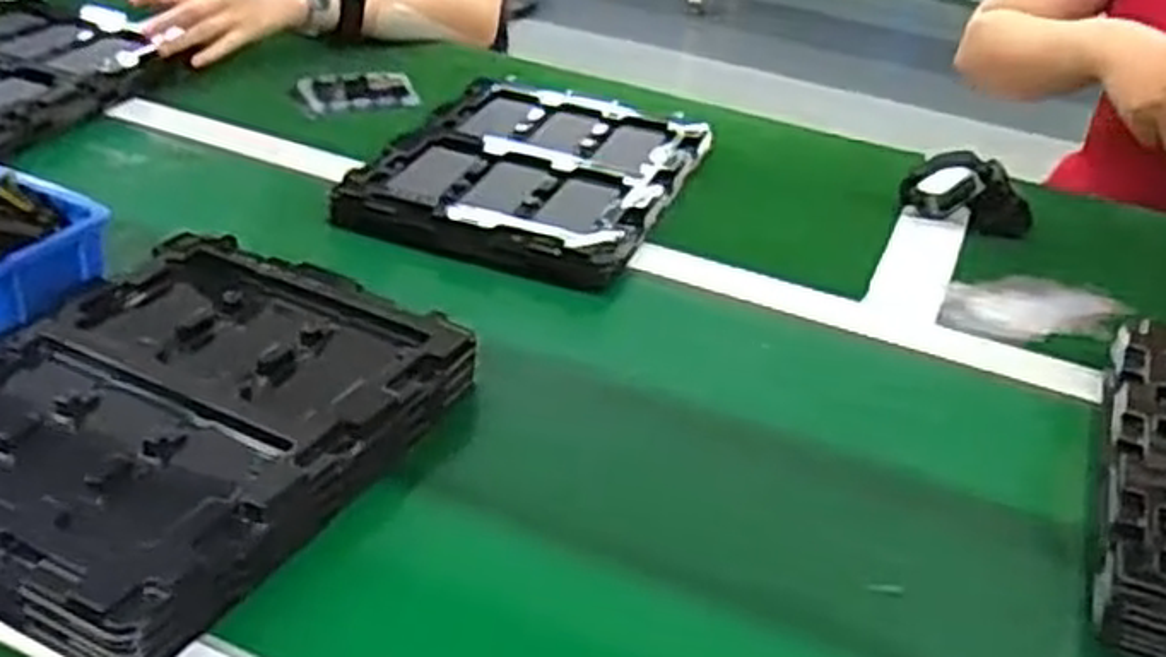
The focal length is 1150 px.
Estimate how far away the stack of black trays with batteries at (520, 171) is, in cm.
89.7
